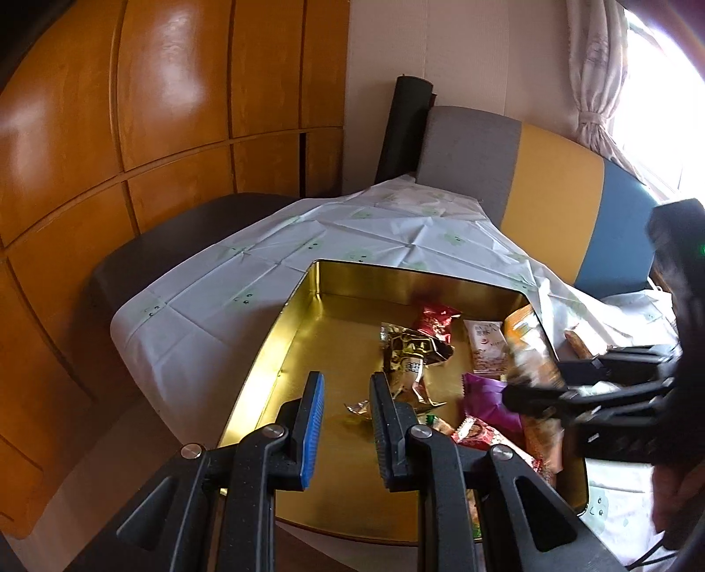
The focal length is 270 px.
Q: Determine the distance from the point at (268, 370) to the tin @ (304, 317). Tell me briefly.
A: Straight line: 0.100 meters.
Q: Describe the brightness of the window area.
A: Very bright and overexposed
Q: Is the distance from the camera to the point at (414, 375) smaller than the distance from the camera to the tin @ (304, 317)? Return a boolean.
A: True
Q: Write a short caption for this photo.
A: A gripper reaches toward a gold-coloured tin of wrapped sweets on a cloth-covered table.
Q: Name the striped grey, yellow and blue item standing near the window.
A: A padded cushion or backrest
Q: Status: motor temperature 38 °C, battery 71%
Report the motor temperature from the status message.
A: 38 °C
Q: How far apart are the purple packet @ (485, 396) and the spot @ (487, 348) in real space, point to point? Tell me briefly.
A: That's roughly 0.074 meters.
